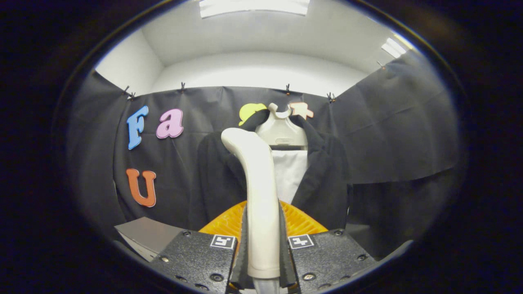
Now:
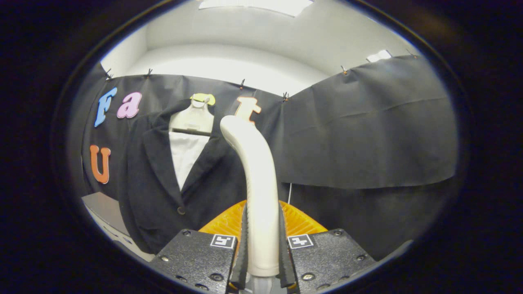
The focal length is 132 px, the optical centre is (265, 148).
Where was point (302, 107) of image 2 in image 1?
[354, 106]
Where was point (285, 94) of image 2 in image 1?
[329, 95]
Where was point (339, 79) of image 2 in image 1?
[382, 75]
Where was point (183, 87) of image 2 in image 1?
[228, 98]
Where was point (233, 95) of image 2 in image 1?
[283, 101]
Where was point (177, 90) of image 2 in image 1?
[222, 102]
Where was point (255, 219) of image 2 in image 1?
on the gripper
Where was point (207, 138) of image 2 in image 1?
[305, 152]
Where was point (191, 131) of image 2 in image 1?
[283, 147]
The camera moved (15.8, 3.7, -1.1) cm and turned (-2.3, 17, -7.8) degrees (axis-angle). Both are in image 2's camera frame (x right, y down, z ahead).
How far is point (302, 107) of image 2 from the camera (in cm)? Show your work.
Match in image 1: (354, 106)
Lens distortion: too large to triangulate
Depth by eye ≈ 84.3 cm
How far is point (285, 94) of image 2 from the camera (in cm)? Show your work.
Match in image 1: (329, 95)
Lens distortion: too large to triangulate
Depth by eye ≈ 109.7 cm
